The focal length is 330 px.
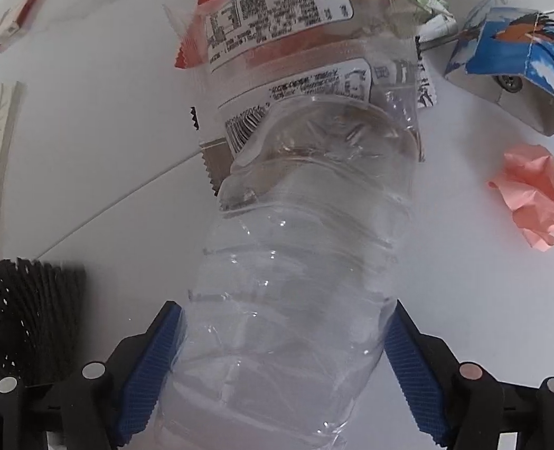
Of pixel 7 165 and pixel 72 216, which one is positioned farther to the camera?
pixel 7 165

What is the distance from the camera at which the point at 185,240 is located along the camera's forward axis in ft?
0.543

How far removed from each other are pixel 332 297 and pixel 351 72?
78 mm

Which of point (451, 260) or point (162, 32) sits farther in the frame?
point (162, 32)

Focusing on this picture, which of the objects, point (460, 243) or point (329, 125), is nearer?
point (329, 125)

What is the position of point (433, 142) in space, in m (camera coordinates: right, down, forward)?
(0.070, -0.037, 0.130)

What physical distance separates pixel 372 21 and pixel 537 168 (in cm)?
8.5

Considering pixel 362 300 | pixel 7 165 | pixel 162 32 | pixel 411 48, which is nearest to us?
pixel 411 48

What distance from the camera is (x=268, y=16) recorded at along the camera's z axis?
0.094 m

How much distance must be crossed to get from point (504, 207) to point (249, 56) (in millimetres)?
120

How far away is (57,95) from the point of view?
0.231 metres

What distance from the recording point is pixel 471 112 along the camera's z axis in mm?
125

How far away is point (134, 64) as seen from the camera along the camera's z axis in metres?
0.198

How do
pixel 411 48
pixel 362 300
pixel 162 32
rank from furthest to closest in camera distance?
pixel 162 32 → pixel 362 300 → pixel 411 48

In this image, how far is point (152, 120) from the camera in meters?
0.183

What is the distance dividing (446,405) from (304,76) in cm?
10.1

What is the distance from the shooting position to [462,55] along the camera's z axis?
0.376ft

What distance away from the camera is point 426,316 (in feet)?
0.406

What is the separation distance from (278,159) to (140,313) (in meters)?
0.125

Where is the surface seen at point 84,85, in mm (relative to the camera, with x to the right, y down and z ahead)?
(-159, -114, 217)

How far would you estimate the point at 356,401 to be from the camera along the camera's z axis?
0.129m

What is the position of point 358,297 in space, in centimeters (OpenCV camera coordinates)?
(3.1, 2.7, 11.7)

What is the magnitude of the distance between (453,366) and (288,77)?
99 millimetres
